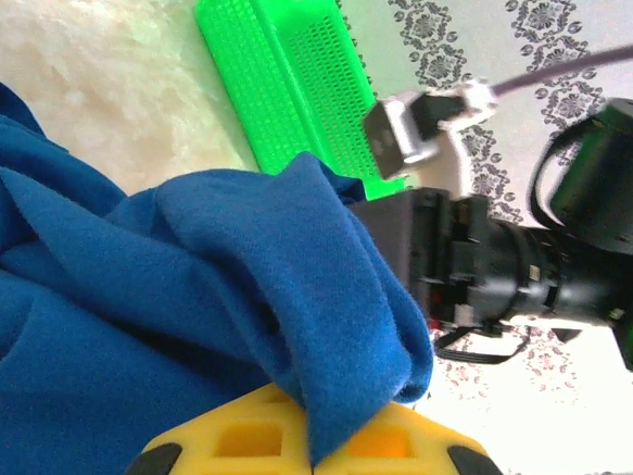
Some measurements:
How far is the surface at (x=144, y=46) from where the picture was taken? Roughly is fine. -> About 0.41 metres.
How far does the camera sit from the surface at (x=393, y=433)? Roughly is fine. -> About 0.07 metres.
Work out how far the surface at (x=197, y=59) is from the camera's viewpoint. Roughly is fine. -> About 0.47 metres.
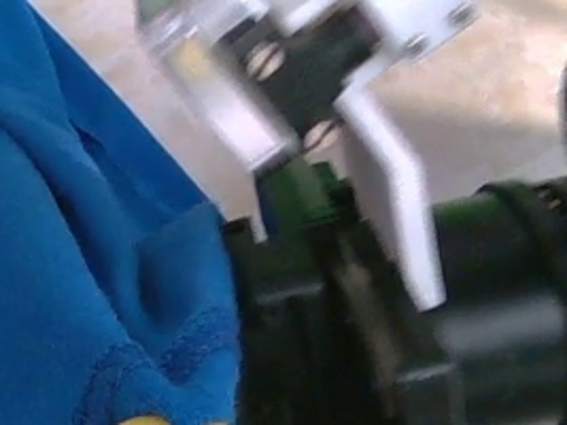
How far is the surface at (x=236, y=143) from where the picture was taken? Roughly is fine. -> About 0.16 metres.
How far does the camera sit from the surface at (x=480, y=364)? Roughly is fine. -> About 0.19 metres.
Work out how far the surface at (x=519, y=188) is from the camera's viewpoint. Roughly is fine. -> About 0.20 metres.
